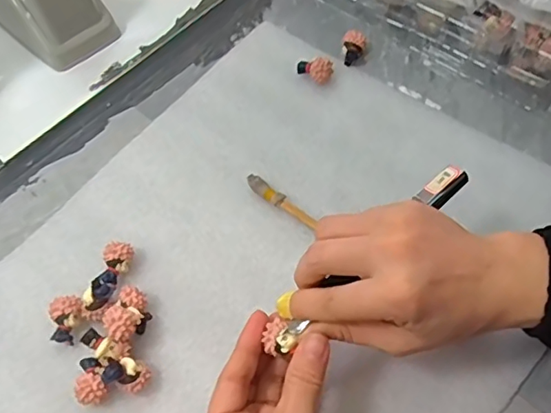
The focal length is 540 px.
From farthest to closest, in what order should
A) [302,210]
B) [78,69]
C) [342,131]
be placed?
1. [78,69]
2. [342,131]
3. [302,210]

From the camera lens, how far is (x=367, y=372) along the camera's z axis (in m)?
0.337

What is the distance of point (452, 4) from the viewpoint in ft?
1.431

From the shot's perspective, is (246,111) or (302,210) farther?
(246,111)

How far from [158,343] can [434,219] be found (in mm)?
194

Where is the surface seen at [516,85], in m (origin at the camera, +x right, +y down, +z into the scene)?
(0.197, -0.099, 0.437)

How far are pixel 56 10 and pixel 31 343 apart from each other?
278 millimetres

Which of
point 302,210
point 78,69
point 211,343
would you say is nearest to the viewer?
point 211,343

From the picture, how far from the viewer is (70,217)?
411 mm

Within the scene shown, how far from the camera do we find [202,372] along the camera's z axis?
347 mm

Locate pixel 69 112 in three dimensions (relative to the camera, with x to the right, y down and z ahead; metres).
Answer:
(-0.177, -0.081, 0.474)

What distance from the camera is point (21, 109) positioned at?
1.557 feet

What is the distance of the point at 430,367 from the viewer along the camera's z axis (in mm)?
333

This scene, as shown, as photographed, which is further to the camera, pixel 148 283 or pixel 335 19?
pixel 335 19

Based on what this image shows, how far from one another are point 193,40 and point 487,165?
287mm

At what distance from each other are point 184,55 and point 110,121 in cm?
9.5

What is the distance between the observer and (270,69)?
0.472 metres

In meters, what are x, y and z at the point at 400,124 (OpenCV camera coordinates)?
(0.102, -0.067, 0.441)

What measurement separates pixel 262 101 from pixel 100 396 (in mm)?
257

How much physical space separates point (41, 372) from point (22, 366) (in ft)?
0.043

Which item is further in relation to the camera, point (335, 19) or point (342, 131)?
point (335, 19)

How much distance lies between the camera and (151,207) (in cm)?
41.2

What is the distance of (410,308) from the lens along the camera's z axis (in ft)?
0.828
